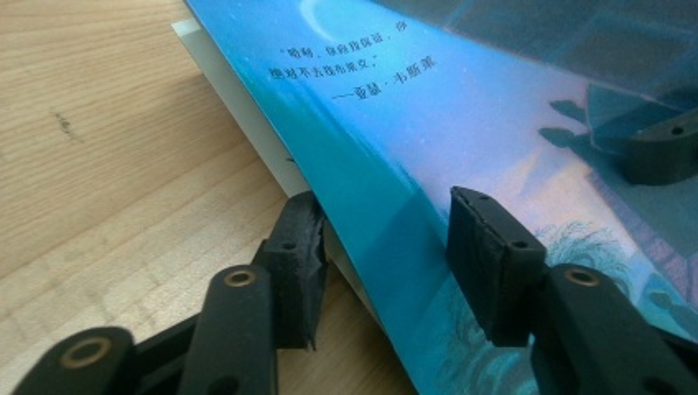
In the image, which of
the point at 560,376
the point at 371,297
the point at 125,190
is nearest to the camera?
the point at 560,376

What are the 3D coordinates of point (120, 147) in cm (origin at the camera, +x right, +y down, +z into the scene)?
(-8.7, -1.9, 13.5)

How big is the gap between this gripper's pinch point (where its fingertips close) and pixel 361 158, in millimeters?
21

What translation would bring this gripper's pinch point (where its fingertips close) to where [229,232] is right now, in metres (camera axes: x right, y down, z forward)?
(-0.054, 0.006, 0.020)

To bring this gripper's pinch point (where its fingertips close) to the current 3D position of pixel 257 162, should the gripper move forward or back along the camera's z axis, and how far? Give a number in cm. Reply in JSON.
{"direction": "forward", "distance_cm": 3.5}

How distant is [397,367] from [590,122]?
16.8cm

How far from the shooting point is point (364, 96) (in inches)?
5.67

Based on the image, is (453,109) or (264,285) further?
(453,109)

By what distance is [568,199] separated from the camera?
16.0 centimetres

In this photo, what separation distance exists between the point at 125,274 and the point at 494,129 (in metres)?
0.163

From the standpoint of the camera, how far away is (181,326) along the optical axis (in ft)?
0.214

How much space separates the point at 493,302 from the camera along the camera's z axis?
0.246ft

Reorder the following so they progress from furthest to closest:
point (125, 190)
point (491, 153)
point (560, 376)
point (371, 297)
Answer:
point (491, 153)
point (125, 190)
point (371, 297)
point (560, 376)

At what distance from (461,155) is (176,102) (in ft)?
0.404

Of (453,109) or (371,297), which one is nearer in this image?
(371,297)

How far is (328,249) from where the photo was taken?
0.117 metres

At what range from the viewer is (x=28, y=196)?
0.120m

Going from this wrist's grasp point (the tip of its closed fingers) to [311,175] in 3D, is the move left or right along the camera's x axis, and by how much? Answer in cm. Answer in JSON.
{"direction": "left", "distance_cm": 2.0}

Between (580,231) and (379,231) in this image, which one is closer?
(379,231)

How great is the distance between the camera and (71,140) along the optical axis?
13.1 cm

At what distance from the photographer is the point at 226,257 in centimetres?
12.9

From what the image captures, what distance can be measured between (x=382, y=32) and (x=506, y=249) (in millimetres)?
143

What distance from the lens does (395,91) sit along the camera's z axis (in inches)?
6.19

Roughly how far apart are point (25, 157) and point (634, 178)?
0.266 meters

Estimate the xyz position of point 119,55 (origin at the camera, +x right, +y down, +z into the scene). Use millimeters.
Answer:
(-99, -62, 153)

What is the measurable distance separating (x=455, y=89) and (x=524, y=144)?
4.2 centimetres

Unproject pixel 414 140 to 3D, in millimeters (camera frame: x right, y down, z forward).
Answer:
(26, -23, 145)
